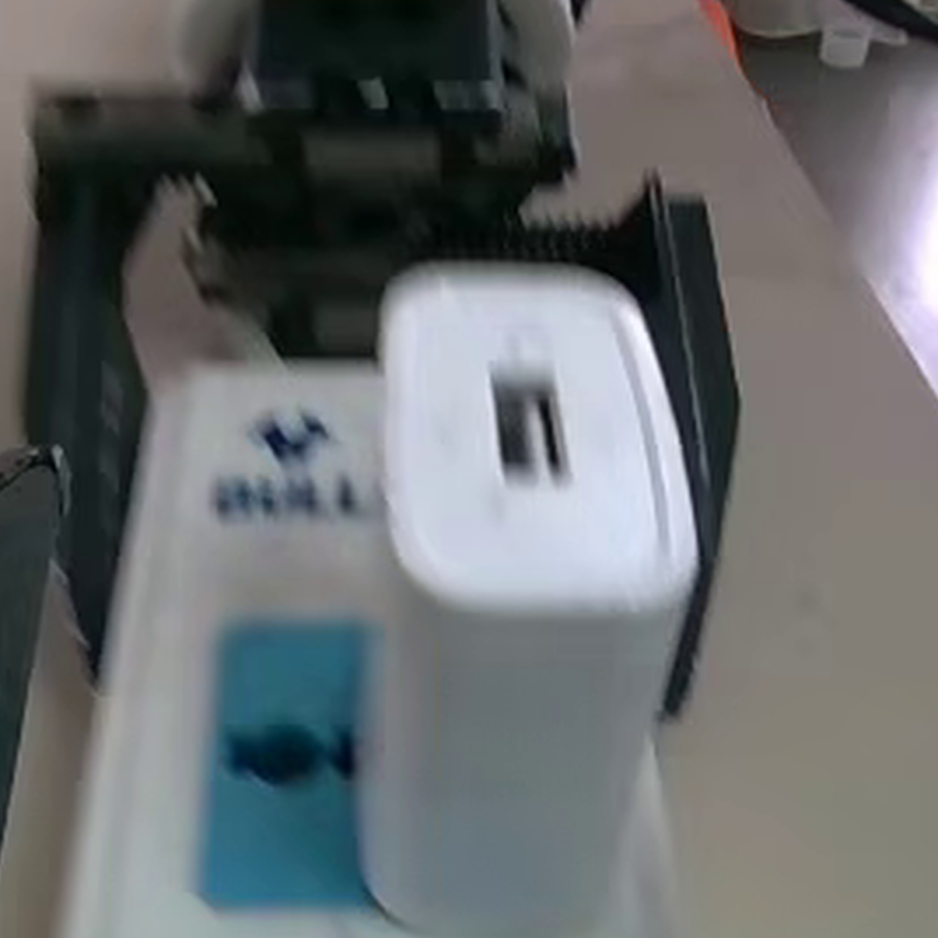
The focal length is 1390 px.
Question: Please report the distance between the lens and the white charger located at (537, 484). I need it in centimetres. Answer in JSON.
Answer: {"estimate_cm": 12.1}

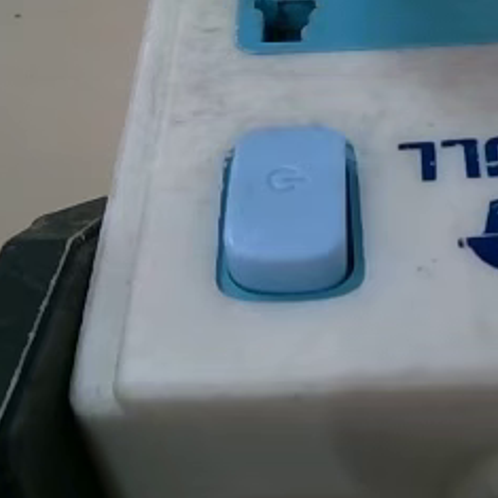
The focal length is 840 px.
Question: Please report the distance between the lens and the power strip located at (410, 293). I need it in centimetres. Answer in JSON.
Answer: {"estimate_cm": 7.0}

